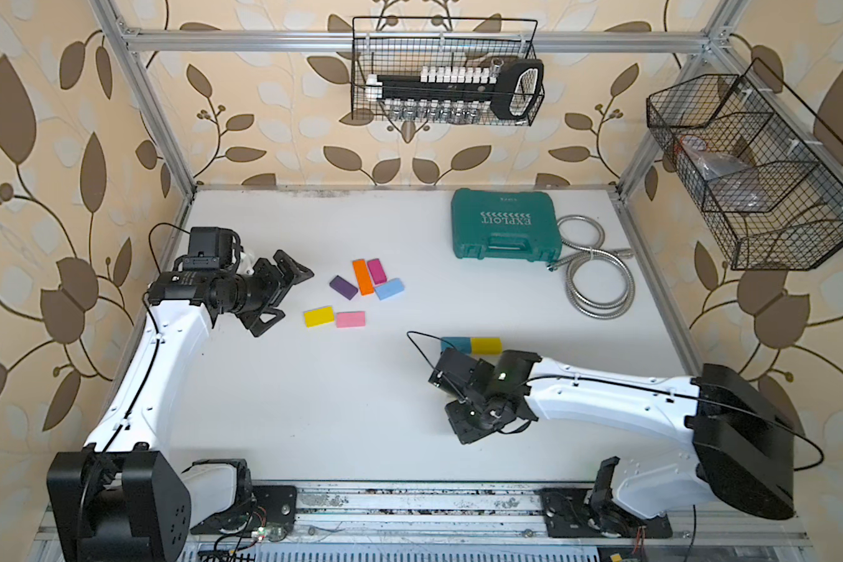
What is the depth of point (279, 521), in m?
0.735
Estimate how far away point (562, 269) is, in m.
1.057
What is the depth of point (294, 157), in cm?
119.7
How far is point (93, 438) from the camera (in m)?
0.417
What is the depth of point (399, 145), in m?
1.170
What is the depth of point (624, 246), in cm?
111.7
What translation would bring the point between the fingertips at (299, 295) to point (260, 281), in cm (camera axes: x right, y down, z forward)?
-4.5, -3.4, -9.1
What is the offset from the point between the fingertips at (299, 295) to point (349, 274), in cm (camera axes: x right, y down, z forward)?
7.3, -1.5, 24.8
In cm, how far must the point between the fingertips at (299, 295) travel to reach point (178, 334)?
31.1
